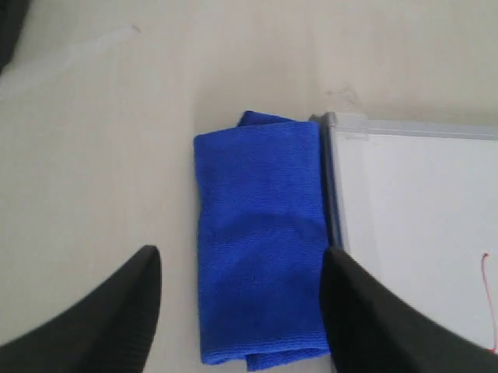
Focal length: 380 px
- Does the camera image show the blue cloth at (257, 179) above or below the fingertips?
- above
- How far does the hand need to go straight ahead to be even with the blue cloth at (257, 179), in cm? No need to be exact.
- 13 cm
